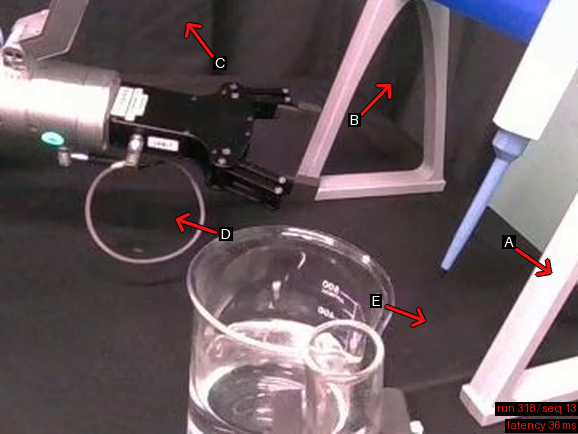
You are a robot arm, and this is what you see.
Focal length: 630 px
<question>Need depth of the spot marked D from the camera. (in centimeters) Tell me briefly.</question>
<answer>Around 54.5 centimeters.</answer>
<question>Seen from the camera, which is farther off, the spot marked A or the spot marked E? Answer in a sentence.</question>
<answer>The spot marked E, it's more distant.</answer>
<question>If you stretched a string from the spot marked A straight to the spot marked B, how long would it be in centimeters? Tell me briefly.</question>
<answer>roughly 68.3 centimeters</answer>
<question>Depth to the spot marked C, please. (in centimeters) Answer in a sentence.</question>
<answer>Its depth is about 84.8 centimeters.</answer>
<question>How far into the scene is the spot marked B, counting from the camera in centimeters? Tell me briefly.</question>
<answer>Roughly 99.1 centimeters.</answer>
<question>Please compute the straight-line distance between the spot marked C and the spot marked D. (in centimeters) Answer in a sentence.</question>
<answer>I get 40.2 centimeters.</answer>
